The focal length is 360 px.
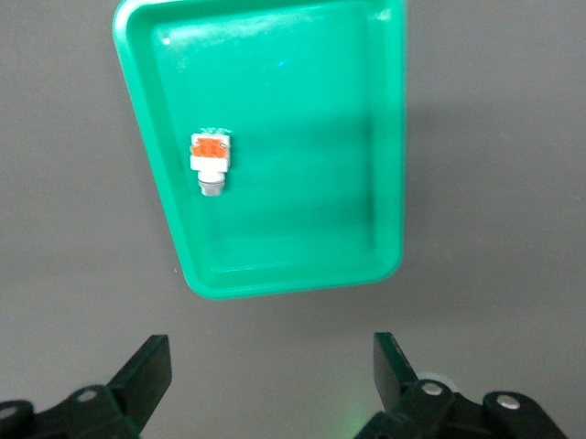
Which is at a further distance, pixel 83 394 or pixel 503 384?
pixel 503 384

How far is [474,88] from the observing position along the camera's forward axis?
0.374 m

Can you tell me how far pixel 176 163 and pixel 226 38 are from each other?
137 mm

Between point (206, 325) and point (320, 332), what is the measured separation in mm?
162

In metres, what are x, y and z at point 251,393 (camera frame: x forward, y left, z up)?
(0.561, 0.071, -0.271)

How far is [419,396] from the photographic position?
10.2 cm

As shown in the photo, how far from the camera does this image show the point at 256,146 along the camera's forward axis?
0.392 metres

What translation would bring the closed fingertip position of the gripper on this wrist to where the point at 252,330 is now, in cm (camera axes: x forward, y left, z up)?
(34.1, 5.2, -9.1)

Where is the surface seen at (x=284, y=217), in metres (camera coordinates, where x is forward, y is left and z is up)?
(0.429, 0.014, 0.008)

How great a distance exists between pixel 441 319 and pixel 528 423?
17.89 inches

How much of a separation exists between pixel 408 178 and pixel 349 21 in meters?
0.180

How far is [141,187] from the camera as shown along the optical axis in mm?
409

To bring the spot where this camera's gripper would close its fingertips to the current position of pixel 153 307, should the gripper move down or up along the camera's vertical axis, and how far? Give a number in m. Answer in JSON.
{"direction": "down", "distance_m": 0.053}

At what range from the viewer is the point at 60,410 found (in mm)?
102

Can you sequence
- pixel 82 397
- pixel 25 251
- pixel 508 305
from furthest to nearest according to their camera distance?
pixel 508 305 > pixel 25 251 > pixel 82 397

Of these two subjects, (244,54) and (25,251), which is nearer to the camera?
(244,54)

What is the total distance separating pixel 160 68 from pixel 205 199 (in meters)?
0.146

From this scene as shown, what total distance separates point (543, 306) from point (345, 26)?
46.7cm

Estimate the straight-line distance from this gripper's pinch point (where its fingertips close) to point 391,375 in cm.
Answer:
6.2

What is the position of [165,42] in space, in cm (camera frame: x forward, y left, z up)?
(34.5, 12.8, 17.7)

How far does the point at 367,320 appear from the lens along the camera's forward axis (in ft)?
1.655

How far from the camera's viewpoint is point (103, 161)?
0.394m

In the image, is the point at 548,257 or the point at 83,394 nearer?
the point at 83,394

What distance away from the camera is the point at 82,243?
0.437 m

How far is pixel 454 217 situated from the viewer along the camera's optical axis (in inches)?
17.28

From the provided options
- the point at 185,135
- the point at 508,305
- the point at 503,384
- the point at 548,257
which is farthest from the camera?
the point at 503,384

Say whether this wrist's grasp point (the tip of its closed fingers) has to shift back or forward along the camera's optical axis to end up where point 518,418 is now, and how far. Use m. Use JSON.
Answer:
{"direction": "back", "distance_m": 0.074}
